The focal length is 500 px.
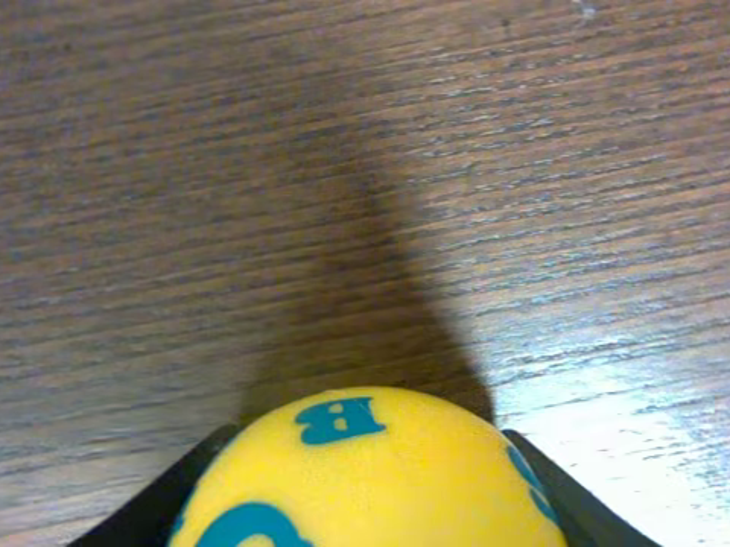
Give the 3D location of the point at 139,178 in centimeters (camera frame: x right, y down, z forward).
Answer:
(-4.2, -1.8, 9.2)

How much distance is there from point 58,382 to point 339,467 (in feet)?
0.219

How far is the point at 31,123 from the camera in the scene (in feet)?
0.295

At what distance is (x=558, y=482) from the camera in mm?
69

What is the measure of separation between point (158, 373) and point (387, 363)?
4.6 centimetres

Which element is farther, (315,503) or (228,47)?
(228,47)

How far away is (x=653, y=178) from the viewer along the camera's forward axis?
0.093m

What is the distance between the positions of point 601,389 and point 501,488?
47mm

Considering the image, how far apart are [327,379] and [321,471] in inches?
1.33

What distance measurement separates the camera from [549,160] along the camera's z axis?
9.3 centimetres

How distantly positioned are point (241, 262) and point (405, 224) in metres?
0.032

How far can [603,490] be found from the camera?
10.5cm

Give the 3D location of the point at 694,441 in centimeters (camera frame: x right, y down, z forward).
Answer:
(7.0, 3.6, 10.3)

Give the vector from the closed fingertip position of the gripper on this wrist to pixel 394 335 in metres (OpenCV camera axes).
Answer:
(0.005, -0.022, 0.003)

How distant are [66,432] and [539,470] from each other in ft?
0.300

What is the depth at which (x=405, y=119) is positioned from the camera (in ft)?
0.298

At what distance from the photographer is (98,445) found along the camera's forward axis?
0.101 m

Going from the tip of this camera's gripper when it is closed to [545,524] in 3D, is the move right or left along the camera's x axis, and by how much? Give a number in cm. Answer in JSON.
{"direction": "right", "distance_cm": 2.3}

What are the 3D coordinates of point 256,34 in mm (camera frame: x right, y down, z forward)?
(-19, -43, 88)

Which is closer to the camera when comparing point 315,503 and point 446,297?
point 315,503

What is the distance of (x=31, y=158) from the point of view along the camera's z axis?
0.091 m

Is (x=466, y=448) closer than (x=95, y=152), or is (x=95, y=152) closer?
(x=466, y=448)

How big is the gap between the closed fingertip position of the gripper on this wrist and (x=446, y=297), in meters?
0.034

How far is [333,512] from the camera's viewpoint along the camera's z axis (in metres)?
0.061
